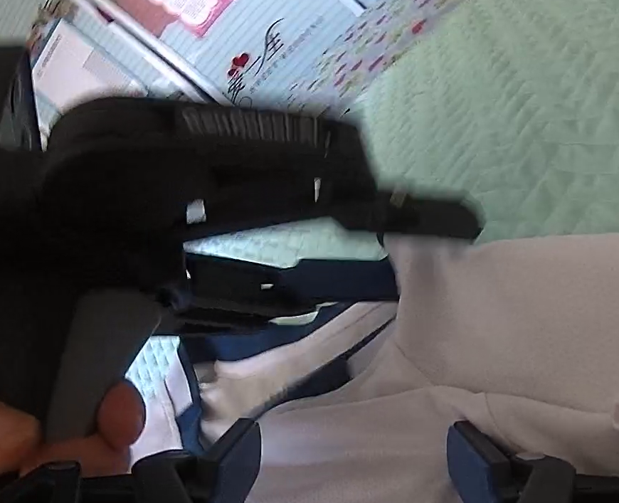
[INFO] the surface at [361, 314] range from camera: 23.1 centimetres.
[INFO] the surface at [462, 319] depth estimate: 16.5 centimetres.
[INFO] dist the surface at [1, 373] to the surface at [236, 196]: 8.0 centimetres.
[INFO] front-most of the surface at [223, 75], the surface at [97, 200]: The surface at [97, 200].
